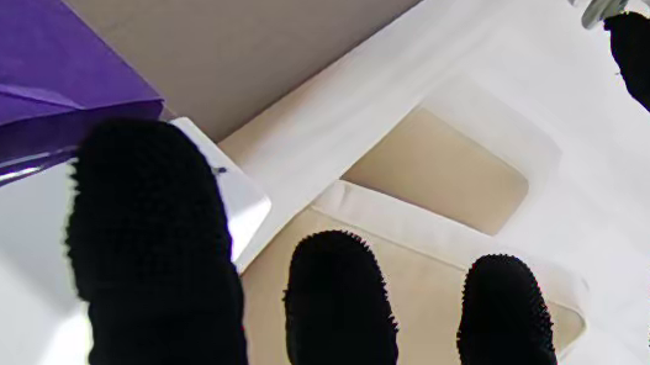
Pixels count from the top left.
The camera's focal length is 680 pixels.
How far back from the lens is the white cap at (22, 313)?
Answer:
approx. 14.6cm
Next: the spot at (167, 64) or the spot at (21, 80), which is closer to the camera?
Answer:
the spot at (21, 80)
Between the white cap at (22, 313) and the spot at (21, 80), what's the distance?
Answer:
approx. 4.9cm
